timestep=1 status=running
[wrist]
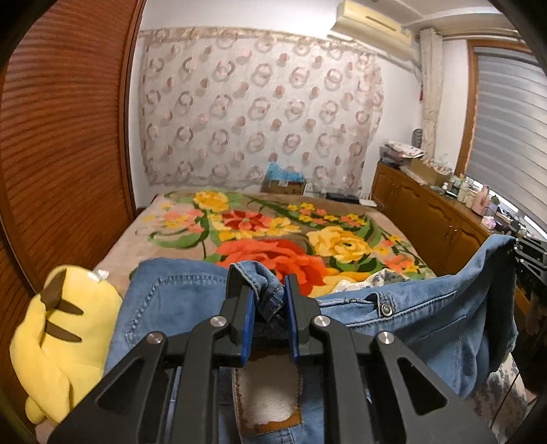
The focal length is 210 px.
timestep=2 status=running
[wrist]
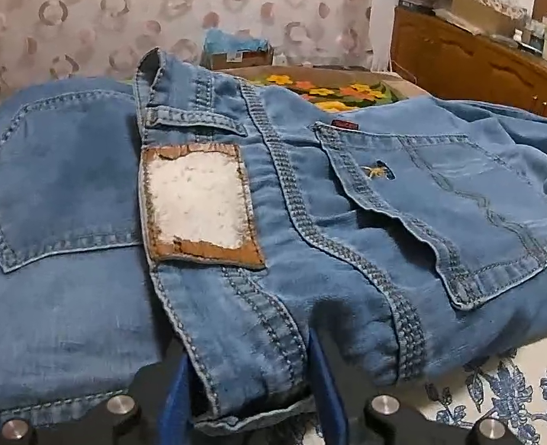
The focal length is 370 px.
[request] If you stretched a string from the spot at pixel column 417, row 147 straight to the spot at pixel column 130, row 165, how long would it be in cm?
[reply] 18.4 centimetres.
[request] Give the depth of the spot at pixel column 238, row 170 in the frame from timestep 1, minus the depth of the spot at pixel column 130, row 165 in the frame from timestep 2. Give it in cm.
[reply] 163.2 centimetres.
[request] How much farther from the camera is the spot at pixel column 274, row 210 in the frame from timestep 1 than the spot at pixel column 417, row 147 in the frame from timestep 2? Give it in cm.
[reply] 87.6 centimetres.
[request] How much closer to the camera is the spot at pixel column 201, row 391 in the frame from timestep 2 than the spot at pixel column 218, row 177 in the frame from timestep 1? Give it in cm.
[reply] 171.1 centimetres.
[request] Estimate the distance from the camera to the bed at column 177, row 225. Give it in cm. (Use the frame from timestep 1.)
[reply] 83.0 centimetres.
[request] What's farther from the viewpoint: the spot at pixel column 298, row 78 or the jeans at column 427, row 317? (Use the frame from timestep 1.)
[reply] The spot at pixel column 298, row 78.
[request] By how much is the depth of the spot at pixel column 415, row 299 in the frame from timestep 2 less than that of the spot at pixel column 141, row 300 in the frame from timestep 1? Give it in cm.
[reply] 4.5 centimetres.
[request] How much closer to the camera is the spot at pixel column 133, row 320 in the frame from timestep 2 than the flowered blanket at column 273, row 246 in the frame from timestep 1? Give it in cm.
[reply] 72.4 centimetres.
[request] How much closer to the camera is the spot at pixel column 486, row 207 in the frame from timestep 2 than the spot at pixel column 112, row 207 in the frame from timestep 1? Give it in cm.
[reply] 54.6 centimetres.
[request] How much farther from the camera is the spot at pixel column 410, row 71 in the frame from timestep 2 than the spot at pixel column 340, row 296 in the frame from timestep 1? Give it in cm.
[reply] 178.1 centimetres.
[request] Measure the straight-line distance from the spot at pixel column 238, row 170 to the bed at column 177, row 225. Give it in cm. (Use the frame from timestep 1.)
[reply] 110.2 centimetres.
